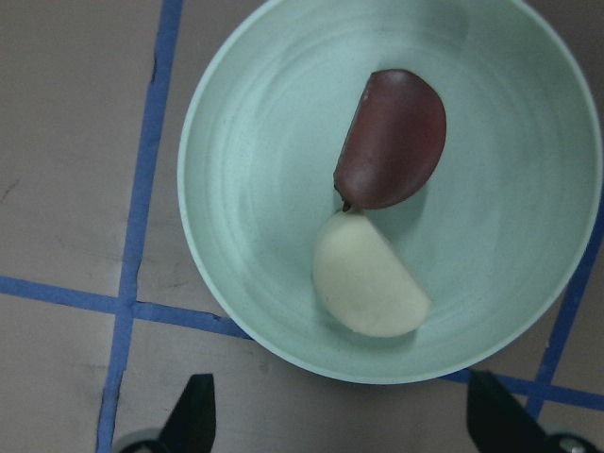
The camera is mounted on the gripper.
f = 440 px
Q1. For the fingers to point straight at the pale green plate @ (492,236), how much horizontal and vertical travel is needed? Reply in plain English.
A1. Adjust 3 inches right and 2 inches up.

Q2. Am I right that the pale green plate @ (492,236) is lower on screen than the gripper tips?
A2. No.

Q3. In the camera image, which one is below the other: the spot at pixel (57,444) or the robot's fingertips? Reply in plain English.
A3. In the camera image, the spot at pixel (57,444) is below the robot's fingertips.

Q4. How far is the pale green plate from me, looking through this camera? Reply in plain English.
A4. Its depth is about 9 inches.

